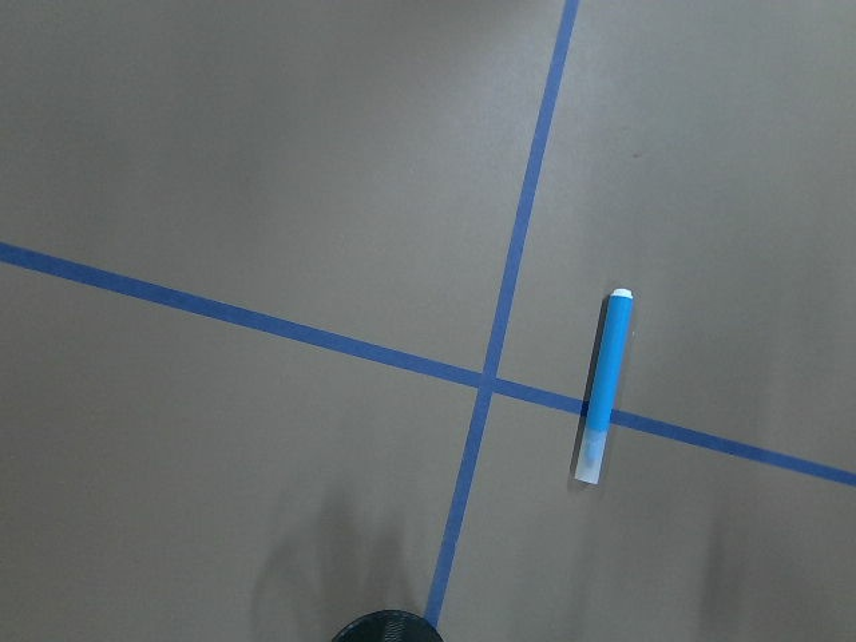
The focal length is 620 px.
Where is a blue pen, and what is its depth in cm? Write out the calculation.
Pixel: (619, 308)
Edge pixels: (586, 482), (623, 289)
Size in pixels = sqrt((623 - 586)^2 + (482 - 289)^2) = 197 px
Physical size: about 13.2 cm
Distance from the camera = focal length * physical size / size in pixels = 620 * 13.2 / 197 = 41.5 cm
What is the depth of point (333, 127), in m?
0.39
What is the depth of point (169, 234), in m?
0.36
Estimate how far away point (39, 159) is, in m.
0.34
